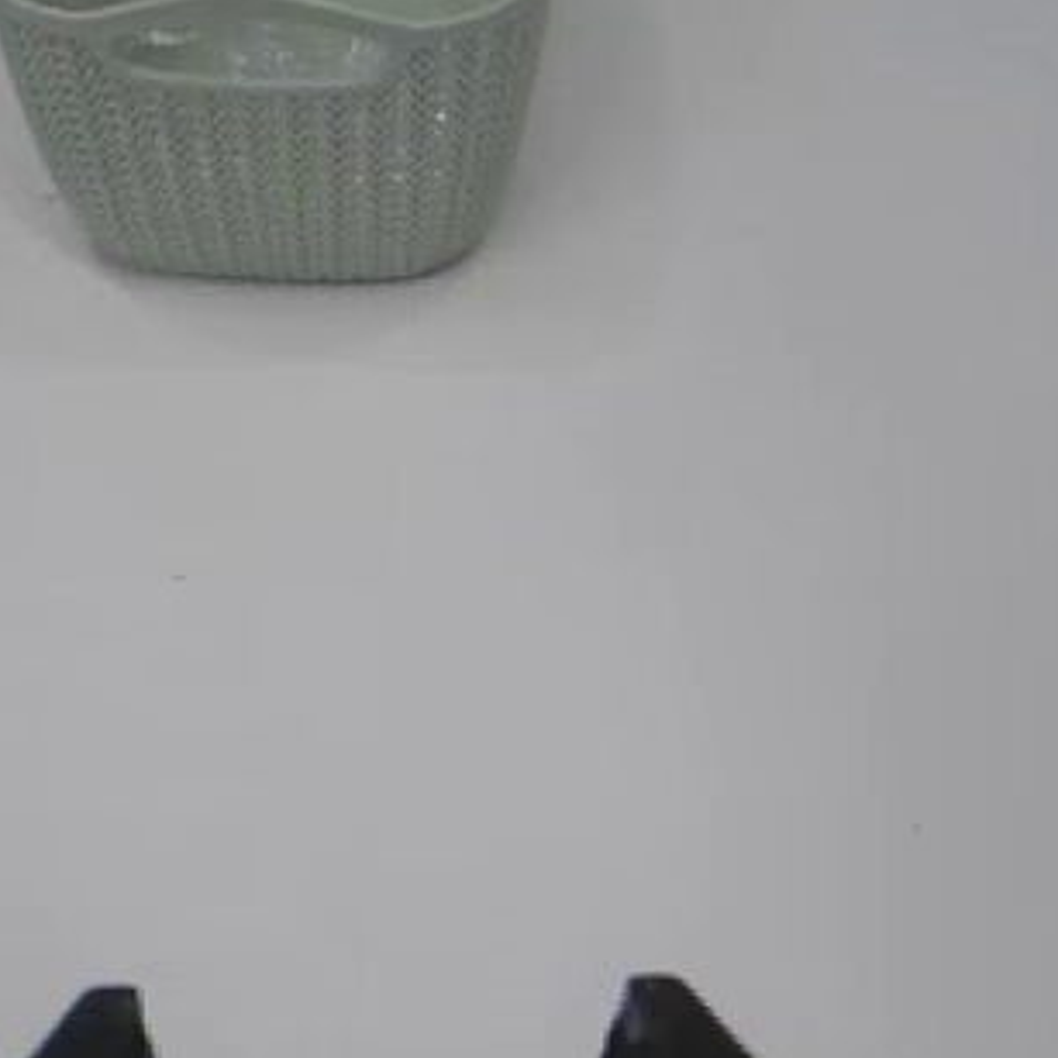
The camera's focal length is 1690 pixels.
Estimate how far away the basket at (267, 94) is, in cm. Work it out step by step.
Physical span ~ 13.3 cm
Opposite edges: (22, 98), (529, 98)
Apparent span = 529 - 22 = 507 px
Distance = focal length * physical span / apparent span = 1690 * 13.3 / 507 = 44.3 cm
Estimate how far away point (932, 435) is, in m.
0.453
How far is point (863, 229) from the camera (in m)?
0.503
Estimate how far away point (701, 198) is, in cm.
51.3
